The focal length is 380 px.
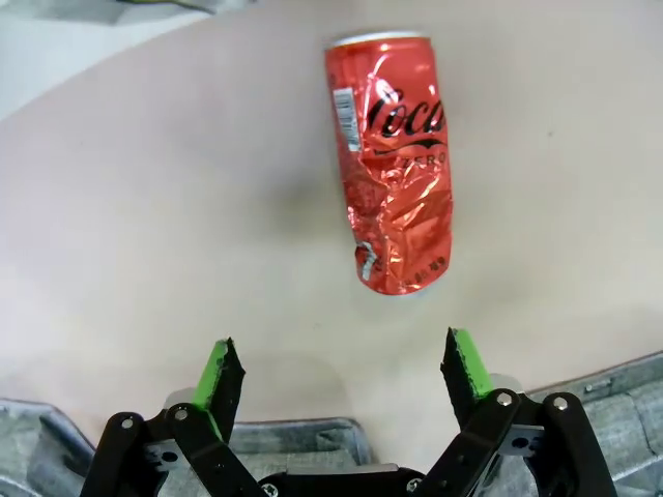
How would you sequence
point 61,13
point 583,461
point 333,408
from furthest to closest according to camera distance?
point 333,408, point 61,13, point 583,461

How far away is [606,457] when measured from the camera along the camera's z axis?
21.3 cm

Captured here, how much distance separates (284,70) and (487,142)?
0.119 meters

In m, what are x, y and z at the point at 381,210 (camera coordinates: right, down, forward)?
(0.022, -0.020, 0.165)

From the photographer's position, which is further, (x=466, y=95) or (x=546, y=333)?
(x=546, y=333)

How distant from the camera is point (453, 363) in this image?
0.408 ft

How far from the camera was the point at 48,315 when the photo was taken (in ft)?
0.882

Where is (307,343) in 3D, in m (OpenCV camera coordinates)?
(-0.018, 0.062, 0.264)

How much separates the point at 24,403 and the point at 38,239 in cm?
29.2

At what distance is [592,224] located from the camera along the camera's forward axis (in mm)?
213

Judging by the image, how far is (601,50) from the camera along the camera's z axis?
0.160 metres

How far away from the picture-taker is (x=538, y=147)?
7.62 inches

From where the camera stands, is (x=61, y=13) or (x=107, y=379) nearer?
(x=61, y=13)

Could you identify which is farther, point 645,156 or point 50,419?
point 50,419

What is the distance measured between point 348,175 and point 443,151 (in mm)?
45

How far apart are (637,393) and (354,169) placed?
327 millimetres

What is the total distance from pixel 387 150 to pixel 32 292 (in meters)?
0.317

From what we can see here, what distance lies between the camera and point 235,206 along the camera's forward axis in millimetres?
219

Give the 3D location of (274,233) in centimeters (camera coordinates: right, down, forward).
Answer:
(-3.5, -1.4, 22.6)

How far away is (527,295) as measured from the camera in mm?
240

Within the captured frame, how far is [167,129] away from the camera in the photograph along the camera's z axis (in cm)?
19.7

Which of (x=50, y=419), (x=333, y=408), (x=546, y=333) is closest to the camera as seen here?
(x=546, y=333)

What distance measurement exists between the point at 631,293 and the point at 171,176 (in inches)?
13.83
